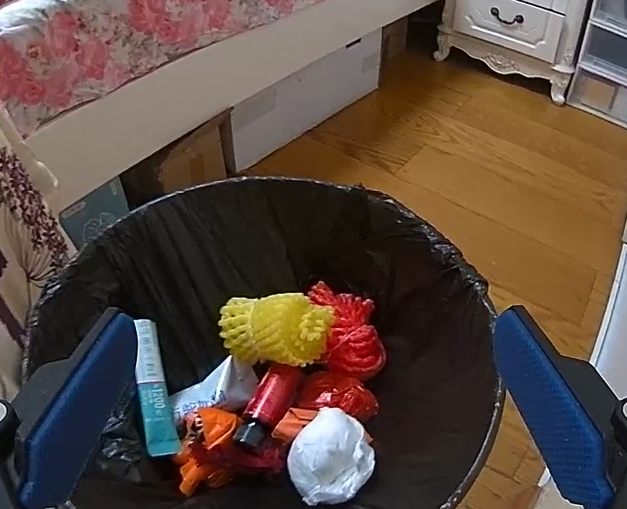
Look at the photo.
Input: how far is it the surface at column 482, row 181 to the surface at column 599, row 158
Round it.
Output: 47 cm
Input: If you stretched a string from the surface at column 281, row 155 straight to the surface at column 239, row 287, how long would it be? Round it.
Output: 99 cm
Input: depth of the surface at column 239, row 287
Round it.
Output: 35 cm
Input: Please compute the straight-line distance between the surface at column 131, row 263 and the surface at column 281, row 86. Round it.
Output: 96 cm
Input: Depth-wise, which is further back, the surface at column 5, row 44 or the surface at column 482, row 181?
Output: The surface at column 482, row 181
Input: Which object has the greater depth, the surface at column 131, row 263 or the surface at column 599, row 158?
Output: The surface at column 599, row 158
